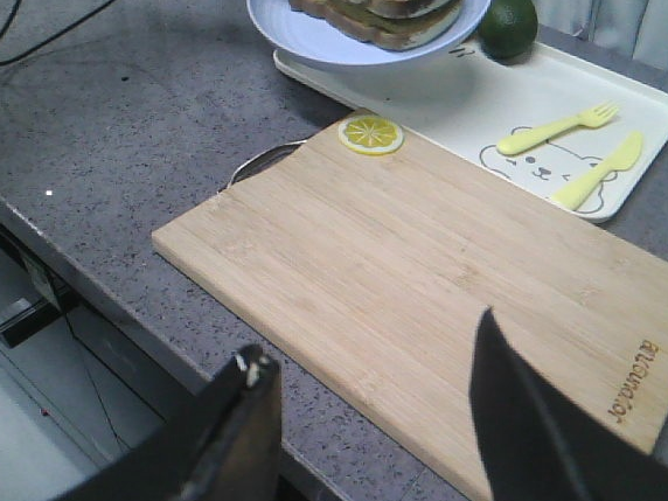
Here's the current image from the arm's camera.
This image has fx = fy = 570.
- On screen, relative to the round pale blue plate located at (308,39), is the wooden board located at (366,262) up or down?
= down
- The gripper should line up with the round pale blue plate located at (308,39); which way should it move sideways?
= left
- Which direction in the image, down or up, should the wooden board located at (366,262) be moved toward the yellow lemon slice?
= up
